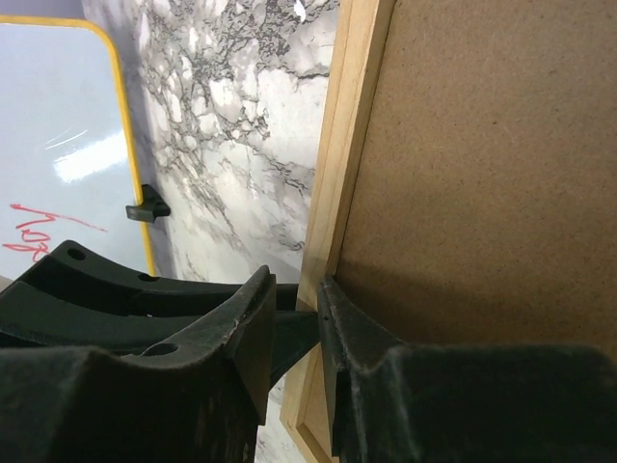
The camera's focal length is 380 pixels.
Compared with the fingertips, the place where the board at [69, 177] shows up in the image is higher.
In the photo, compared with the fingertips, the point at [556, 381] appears lower.
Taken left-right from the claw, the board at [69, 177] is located 22.9 cm left.
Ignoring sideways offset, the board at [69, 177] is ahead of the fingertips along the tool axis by 19.8 cm.
